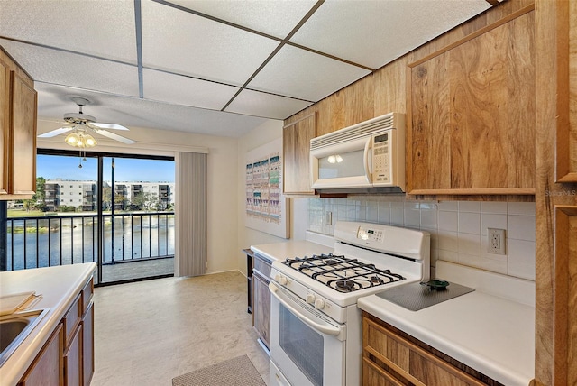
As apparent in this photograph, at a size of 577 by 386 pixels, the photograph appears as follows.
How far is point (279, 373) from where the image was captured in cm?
177

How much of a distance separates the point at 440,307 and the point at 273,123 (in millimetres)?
2877

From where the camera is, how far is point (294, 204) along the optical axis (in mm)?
2990

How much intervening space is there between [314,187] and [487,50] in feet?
4.01

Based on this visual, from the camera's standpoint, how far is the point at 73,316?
4.94 feet

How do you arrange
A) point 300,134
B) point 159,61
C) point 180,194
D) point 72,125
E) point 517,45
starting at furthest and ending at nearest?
point 180,194 → point 72,125 → point 300,134 → point 159,61 → point 517,45

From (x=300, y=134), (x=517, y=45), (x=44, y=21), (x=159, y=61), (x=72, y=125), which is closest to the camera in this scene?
(x=517, y=45)

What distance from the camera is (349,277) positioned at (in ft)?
5.02

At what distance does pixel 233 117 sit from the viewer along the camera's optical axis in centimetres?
343

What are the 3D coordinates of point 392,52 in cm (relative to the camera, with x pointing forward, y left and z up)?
(139, -56, 76)

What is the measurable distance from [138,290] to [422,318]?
12.9 feet

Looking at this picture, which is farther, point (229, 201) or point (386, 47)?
point (229, 201)

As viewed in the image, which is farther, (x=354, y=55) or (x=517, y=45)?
(x=354, y=55)

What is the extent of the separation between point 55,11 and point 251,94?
1.17 metres

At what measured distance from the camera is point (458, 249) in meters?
1.43

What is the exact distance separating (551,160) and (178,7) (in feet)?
4.49

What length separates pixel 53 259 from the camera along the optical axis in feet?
13.0

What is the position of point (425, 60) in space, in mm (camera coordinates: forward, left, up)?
(1271, -678, 651)

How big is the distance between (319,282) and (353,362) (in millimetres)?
398

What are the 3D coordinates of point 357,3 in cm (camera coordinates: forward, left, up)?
(104, -28, 77)

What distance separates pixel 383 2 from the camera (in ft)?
3.40

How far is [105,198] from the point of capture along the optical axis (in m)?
4.10
